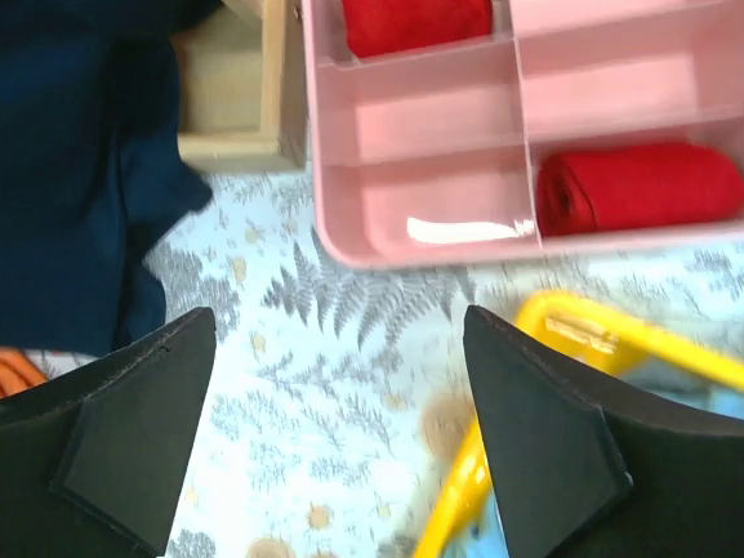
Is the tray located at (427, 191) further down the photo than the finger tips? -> no
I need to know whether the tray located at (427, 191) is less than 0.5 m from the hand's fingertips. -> yes
